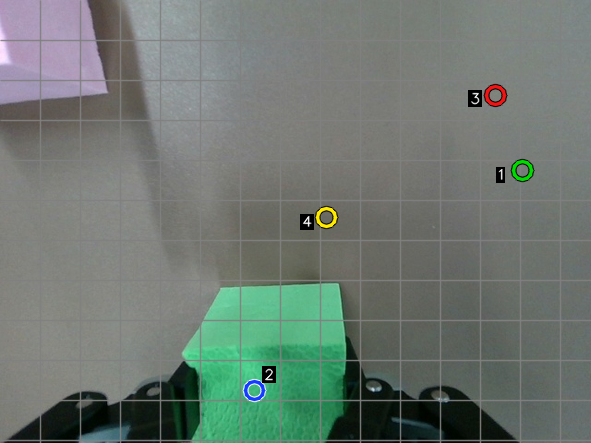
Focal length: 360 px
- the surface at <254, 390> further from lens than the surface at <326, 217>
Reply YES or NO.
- NO
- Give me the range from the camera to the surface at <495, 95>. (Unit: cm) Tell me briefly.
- 16.8 centimeters, roughly.
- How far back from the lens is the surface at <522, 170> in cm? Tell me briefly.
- Its depth is about 17.6 centimeters.
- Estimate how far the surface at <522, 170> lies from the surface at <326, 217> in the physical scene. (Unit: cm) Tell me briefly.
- It's about 10.1 centimeters.
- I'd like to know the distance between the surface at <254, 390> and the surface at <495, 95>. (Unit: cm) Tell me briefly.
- That's roughly 16.8 centimeters.
